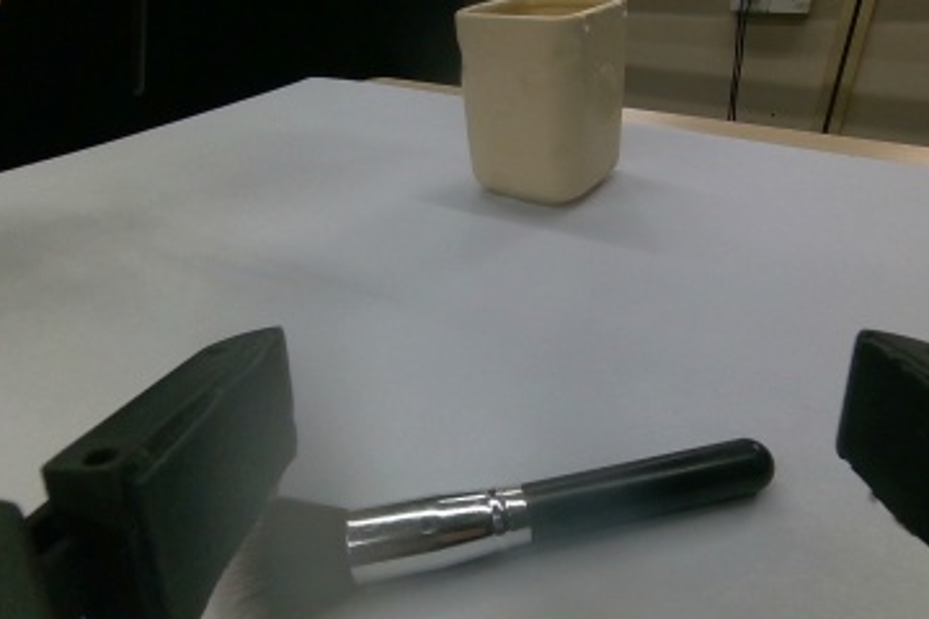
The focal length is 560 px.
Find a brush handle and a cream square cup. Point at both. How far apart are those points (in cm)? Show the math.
Brush handle: pixel (587, 501), depth ~ 16.5 cm
Cream square cup: pixel (543, 45), depth ~ 29.1 cm
Gap in the image plane ~ 19.4 cm
Depth gap = 29.1 - 16.5 = 12.6 cm
Total distance = sqrt(gap in the image plane**2 + depth gap**2) = sqrt(19.4**2 + 12.6**2) = 23.1 cm
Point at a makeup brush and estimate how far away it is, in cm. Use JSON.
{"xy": [321, 548], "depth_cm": 17.3}
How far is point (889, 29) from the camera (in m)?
1.205
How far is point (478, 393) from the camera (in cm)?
22.4
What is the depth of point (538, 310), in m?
0.266
